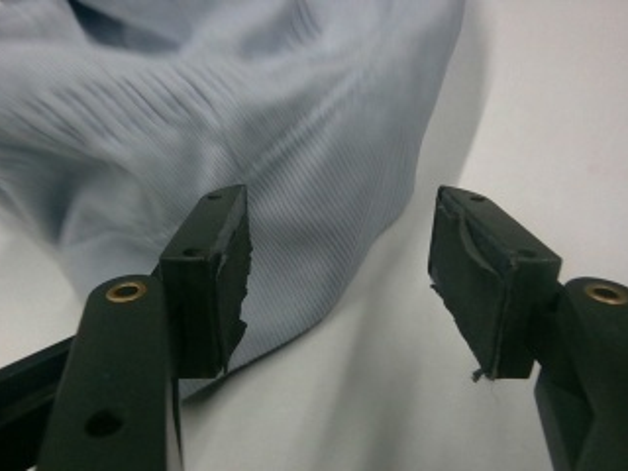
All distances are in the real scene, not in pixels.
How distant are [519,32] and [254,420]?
0.712 ft

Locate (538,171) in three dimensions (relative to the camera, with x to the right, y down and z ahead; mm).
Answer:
(88, -25, 167)

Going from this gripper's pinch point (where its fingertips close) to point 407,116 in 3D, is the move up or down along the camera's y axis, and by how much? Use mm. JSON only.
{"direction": "up", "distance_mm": 38}

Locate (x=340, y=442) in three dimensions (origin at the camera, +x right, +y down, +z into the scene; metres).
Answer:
(0.008, 0.061, 0.125)

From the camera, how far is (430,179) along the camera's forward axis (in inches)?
6.77

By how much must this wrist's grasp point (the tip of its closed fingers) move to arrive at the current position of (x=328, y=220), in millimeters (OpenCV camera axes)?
(0, 0, 22)

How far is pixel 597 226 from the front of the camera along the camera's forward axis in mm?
150

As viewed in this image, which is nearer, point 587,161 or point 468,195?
point 468,195

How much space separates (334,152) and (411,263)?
4.9 centimetres

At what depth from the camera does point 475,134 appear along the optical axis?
0.182 metres

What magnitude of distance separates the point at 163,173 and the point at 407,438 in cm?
10.4

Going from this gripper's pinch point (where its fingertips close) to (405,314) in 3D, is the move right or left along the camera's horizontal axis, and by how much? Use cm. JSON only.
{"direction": "right", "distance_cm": 2.6}

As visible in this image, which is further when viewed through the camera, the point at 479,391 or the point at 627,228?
the point at 627,228

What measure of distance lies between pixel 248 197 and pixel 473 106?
121 mm

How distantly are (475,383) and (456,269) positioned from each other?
54 mm

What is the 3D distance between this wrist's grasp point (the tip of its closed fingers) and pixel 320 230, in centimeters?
2.2

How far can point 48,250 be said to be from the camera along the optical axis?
181 mm

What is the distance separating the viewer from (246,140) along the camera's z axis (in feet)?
0.407

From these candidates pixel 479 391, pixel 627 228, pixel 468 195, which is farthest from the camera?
pixel 627 228

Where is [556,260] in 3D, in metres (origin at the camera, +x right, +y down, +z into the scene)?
(0.043, 0.004, 0.075)

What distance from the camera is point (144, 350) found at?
6.1 centimetres

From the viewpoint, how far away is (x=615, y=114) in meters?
0.176

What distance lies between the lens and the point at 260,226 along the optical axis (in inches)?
4.95

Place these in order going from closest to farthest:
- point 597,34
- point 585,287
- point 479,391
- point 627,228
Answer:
point 585,287 < point 479,391 < point 627,228 < point 597,34

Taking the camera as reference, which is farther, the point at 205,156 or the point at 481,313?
the point at 205,156

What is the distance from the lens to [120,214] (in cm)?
13.3

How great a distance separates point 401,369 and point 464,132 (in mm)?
106
